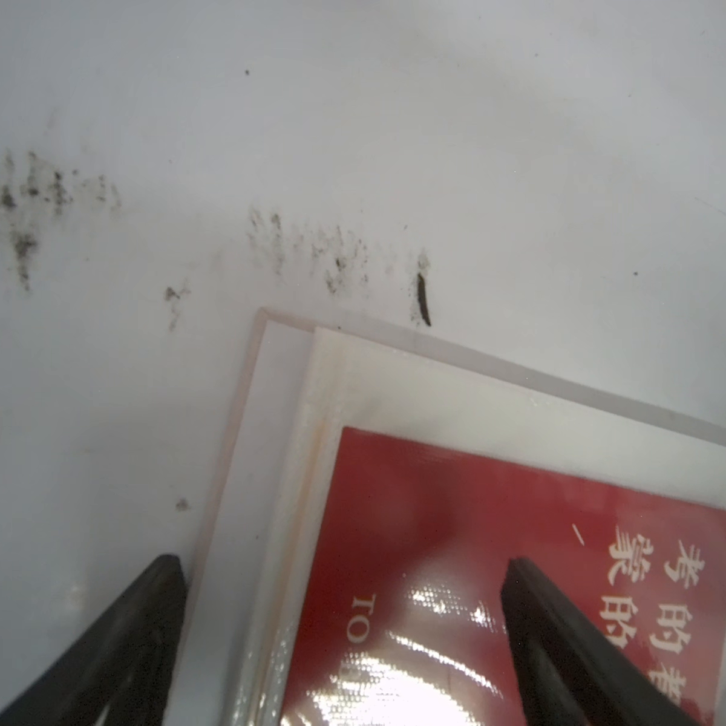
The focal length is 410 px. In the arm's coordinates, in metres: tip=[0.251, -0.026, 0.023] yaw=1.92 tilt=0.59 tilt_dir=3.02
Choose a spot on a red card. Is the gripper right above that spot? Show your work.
Red card: pixel (431, 515)
Where the gripper would land: (344, 565)
Offset right in the picture: about 0.025 m
Offset up in the picture: about 0.009 m
Picture right, in the arm's axes = (cos(yaw), sin(yaw)) = (cos(1.92), sin(1.92)) = (-0.342, 0.940)
Picture up, in the arm's axes = (-sin(yaw), cos(yaw)) = (-0.940, -0.342)
Move = offset right * picture right + offset up * picture up = 0.025 * (-0.342, 0.940) + 0.009 * (-0.940, -0.342) = (-0.017, 0.020) m
New position = tip + move = (0.251, -0.026) + (-0.017, 0.020) = (0.234, -0.006) m
Length of the move = sqrt((-0.017)^2 + 0.020^2) = 0.026 m
Lined up (within 0.02 m)? 0.026 >= 0.02, so no
